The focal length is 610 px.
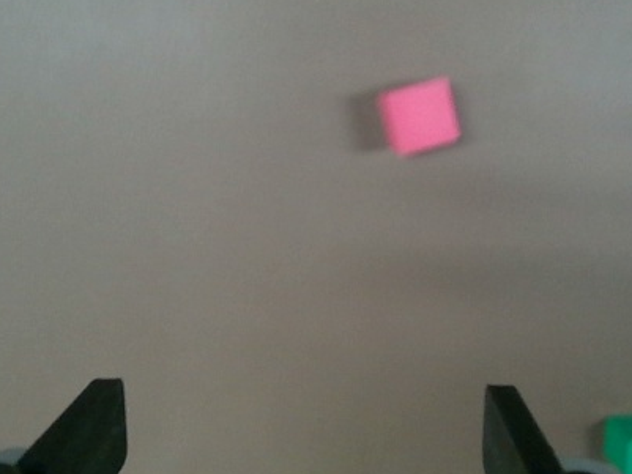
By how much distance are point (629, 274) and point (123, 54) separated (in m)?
0.59

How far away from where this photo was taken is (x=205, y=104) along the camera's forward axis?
61.5 cm

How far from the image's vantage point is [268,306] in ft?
2.19

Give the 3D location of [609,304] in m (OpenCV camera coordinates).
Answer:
(0.330, 0.076, 0.679)

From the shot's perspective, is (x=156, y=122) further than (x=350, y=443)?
No

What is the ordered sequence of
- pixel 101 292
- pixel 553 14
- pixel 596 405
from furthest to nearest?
1. pixel 596 405
2. pixel 101 292
3. pixel 553 14

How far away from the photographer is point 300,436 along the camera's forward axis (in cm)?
70.8

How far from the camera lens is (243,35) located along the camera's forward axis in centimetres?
59.9

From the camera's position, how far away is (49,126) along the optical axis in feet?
2.02

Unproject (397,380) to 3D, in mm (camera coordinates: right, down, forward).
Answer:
(93, 159, 694)

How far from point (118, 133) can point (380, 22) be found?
0.29 m

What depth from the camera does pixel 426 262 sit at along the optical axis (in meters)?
0.66

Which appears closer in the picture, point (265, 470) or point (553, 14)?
point (553, 14)

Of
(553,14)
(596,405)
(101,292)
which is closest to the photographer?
(553,14)

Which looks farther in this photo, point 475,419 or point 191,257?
point 475,419

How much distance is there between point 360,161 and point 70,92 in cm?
29.9

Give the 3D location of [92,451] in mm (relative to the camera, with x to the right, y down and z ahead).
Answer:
(-48, 46, 138)

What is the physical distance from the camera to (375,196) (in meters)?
0.64

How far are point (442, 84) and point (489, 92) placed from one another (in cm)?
8.4

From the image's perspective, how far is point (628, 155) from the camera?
0.64 meters

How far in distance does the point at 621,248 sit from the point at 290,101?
0.40 meters

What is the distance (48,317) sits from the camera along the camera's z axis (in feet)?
2.18

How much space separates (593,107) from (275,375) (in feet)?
1.47
